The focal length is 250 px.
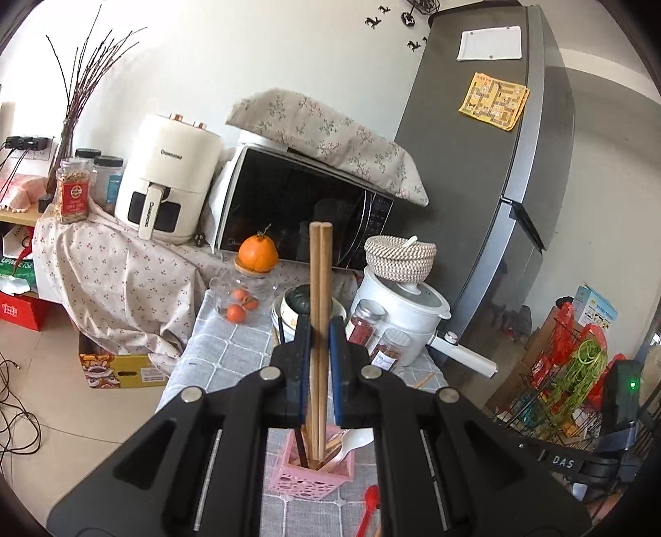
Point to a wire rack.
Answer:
(558, 393)

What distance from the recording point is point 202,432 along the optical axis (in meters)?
0.056

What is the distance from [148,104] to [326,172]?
608 mm

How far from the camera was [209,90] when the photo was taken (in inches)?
23.98

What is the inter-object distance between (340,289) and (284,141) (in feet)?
1.617

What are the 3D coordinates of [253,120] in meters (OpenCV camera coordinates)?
(-0.123, -0.260, 0.412)

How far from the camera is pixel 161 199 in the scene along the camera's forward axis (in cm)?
44.0

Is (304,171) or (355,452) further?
(304,171)

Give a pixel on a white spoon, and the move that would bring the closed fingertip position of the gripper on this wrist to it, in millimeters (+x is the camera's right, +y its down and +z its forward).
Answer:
(351, 444), offset (36, 168, 93)

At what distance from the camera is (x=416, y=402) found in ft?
0.224

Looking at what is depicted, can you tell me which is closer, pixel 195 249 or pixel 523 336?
pixel 195 249

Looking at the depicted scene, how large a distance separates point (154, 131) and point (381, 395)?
61.0 cm

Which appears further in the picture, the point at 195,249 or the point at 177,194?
the point at 195,249

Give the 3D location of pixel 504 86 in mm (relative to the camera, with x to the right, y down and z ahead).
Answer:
(614, -578, 520)

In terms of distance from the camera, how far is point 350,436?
0.740ft

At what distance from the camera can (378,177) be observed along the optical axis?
2.049ft

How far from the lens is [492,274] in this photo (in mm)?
589

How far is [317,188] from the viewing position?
59.5 cm

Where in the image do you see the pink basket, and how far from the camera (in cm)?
(312,475), 18.7 cm

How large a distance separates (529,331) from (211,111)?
3.040 m
